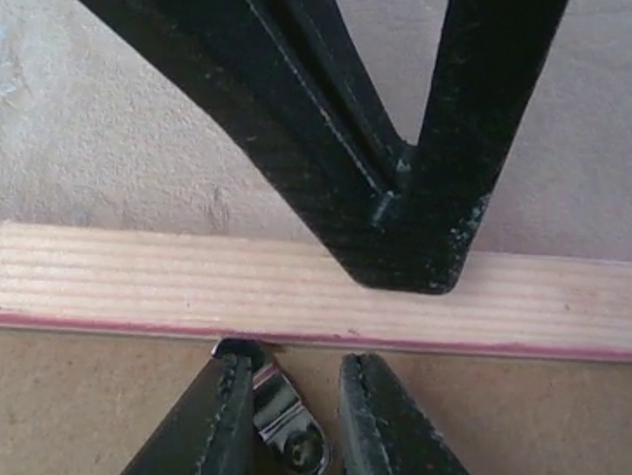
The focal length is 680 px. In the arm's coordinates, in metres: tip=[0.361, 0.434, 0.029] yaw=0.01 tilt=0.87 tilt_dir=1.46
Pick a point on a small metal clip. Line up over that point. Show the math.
Small metal clip: at (290, 420)
Spot straight below the gripper: (292, 398)
Gap right in the image ≈ 0.000 m
Gap up in the image ≈ -0.003 m
Image right, in the arm's axes = (cos(yaw), sin(yaw)) = (cos(0.01), sin(0.01)) = (1.000, 0.010)
Image up, in the arm's axes = (-sin(yaw), cos(yaw)) = (-0.010, 1.000)
Move = gap right × image right + gap up × image up = 0.000 × (1.000, 0.010) + (-0.003) × (-0.010, 1.000) = (0.000, -0.003) m
New position = tip + move = (0.361, 0.434) + (0.000, -0.003) = (0.361, 0.431) m
Length of the move = √(0.000² + (-0.003)²) = 0.003 m
Lined up to begin with (within 0.02 m)? 0.003 < 0.02, so yes
